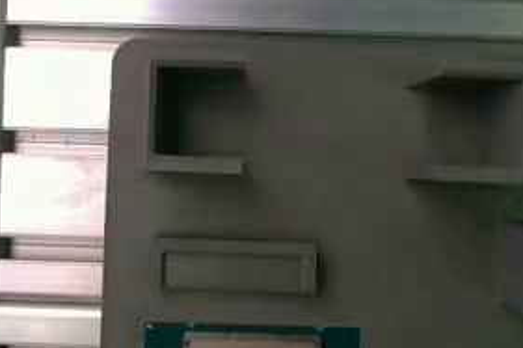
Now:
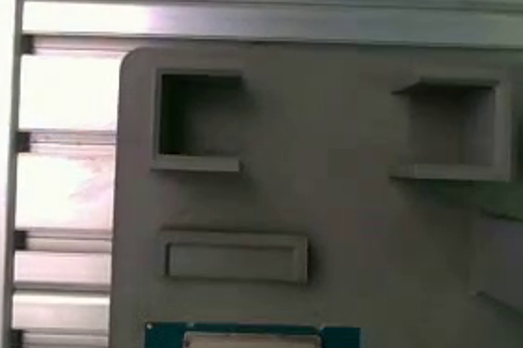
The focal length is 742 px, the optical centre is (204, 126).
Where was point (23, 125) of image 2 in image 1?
[8, 123]
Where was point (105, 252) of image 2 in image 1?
[96, 260]
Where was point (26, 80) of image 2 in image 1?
[12, 75]
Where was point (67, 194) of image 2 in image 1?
[56, 197]
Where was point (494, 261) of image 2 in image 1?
[520, 271]
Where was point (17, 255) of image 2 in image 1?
[1, 264]
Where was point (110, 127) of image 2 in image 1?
[102, 125]
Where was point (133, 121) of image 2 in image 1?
[126, 119]
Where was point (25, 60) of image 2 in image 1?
[10, 52]
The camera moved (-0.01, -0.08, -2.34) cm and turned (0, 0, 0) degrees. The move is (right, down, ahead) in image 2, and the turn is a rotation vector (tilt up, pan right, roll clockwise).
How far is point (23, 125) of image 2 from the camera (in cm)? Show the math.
Same point in image 1: (8, 123)
Lens distortion: small
Without the rotation = (8, 123) rotated by (0, 0, 0) degrees = (8, 123)
Shift in x = 8 - 23 = -15 px
Pixels from centre = 8 - 204 = -196 px
Depth = (focal length * move right - pixels from centre * move ahead) / shift = (742 * (-0.01) - (-196) * (-2.34)) / (-15) = (-7.42 - 458.64) / (-15) = -466.06 / (-15) = 31.1 cm
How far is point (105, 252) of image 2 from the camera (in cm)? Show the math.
Same point in image 1: (96, 260)
Lens distortion: small
Without the rotation = (96, 260) rotated by (0, 0, 0) degrees = (96, 260)
Shift in x = 96 - 105 = -9 px, too small to triangulate
Depth: about 30.0 cm
